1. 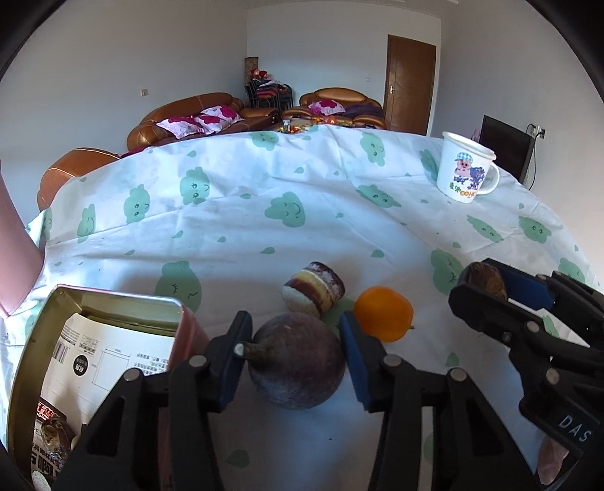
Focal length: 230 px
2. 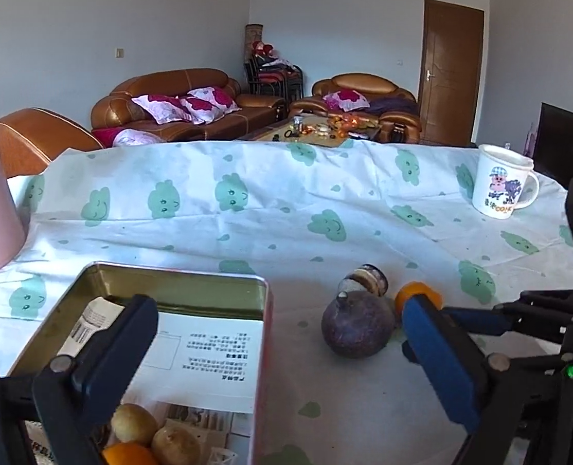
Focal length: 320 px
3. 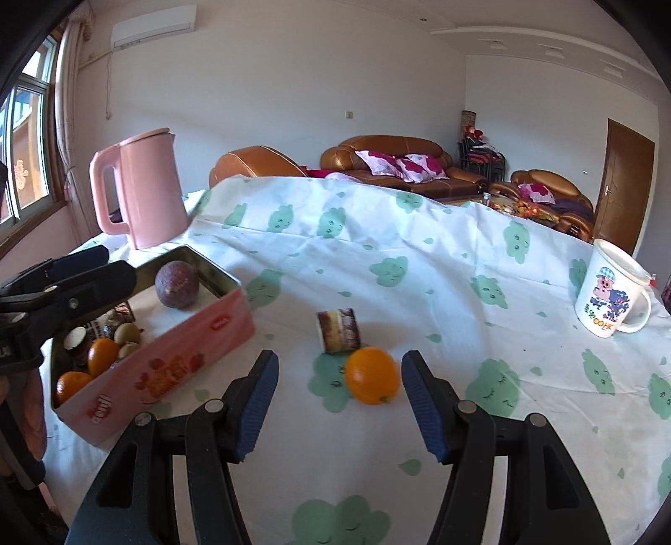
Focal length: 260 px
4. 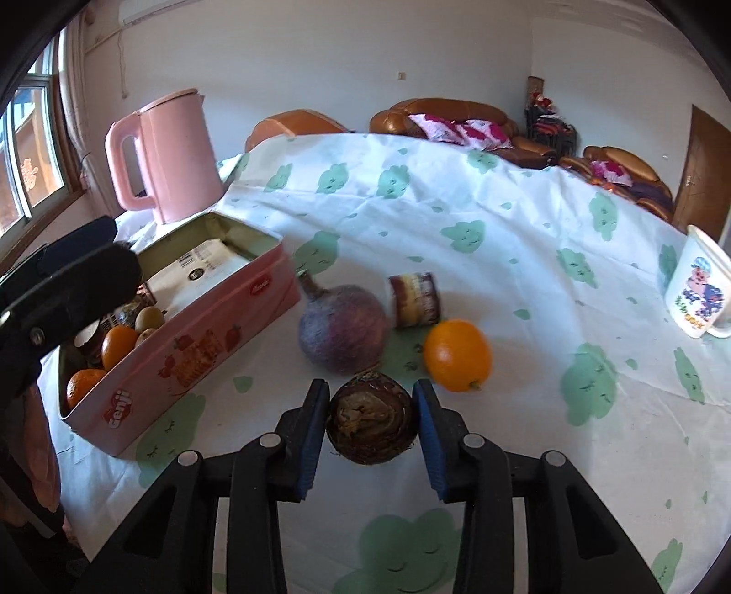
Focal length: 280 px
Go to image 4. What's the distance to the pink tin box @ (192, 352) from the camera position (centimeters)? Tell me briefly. Depth: 14 cm.
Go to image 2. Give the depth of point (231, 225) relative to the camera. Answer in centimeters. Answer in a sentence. The depth is 36 cm.
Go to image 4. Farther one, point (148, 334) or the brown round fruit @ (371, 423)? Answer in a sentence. Point (148, 334) sits farther back.
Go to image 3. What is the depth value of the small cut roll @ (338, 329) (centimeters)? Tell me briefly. About 18 cm.
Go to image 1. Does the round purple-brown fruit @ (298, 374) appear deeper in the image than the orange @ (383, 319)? No
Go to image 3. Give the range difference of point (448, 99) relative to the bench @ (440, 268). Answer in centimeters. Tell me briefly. Around 277 cm deeper.
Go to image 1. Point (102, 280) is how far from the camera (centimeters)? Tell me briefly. Depth: 17 cm.
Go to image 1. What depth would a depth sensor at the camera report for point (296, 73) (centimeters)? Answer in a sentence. The camera is 321 cm from point (296, 73).
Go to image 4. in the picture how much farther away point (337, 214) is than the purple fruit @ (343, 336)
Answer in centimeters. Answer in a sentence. Point (337, 214) sits 17 cm further back.
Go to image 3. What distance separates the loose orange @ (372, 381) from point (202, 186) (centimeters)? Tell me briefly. Approximately 249 cm.
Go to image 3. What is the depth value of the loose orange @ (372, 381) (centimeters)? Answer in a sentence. The camera is 15 cm from the loose orange @ (372, 381).
